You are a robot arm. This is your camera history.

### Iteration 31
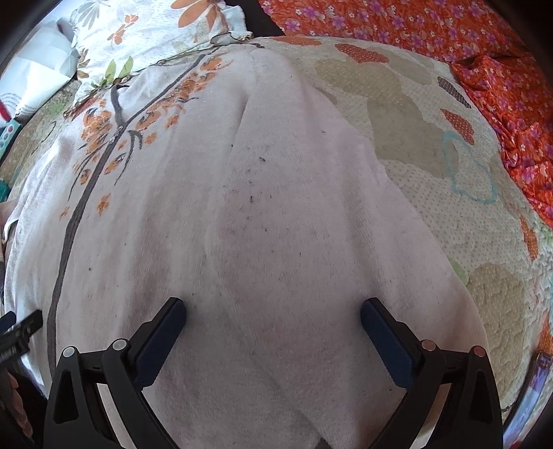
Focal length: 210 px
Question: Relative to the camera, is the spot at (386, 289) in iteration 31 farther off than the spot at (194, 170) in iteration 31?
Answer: No.


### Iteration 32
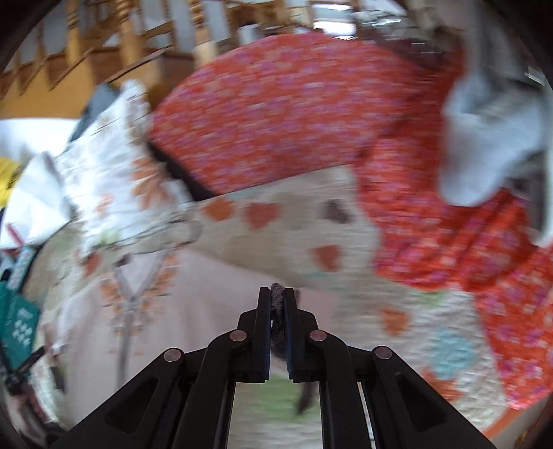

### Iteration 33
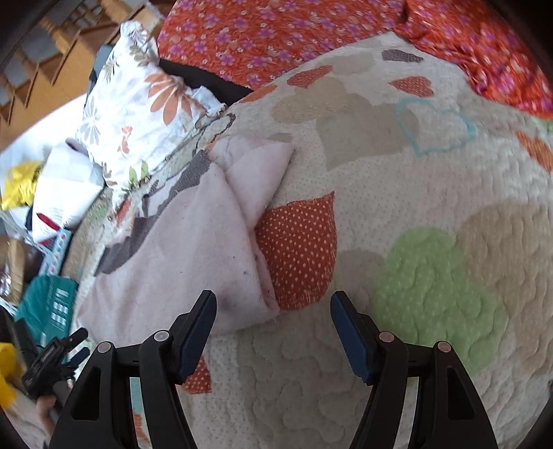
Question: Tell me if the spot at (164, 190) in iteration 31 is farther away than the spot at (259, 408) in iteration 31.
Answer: Yes.


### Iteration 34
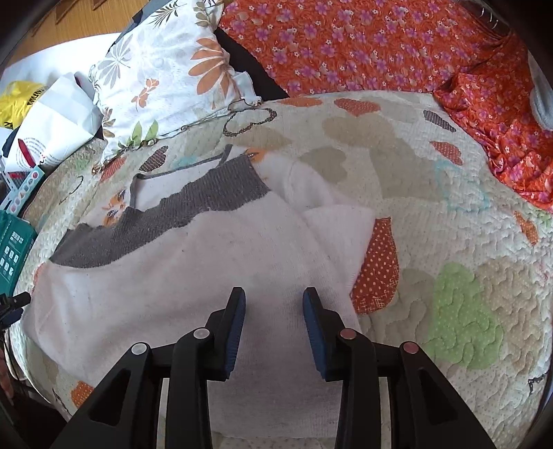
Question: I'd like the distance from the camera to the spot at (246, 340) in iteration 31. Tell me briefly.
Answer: The camera is 9.7 cm from the spot at (246, 340) in iteration 31.

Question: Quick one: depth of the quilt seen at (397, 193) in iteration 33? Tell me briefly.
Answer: Its depth is about 13.3 cm.

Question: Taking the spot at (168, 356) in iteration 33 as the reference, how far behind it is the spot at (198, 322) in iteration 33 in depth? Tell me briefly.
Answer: Roughly 2.3 cm farther from the camera.

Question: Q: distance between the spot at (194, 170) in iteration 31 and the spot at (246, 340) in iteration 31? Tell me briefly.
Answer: About 11.3 cm.

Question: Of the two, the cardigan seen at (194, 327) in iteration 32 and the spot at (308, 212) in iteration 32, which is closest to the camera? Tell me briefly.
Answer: The cardigan seen at (194, 327) in iteration 32, by the look of it.

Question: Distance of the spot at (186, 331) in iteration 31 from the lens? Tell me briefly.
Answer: 10.0 cm, roughly.

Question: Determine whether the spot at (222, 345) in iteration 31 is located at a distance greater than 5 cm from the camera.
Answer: Yes.

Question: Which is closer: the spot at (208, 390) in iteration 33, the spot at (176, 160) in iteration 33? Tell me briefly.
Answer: It looks like the spot at (208, 390) in iteration 33 is nearer.

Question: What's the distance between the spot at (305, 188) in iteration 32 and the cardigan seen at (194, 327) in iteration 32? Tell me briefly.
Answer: The distance is about 40.1 cm.

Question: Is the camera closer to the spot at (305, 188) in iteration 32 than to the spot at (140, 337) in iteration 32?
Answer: No.

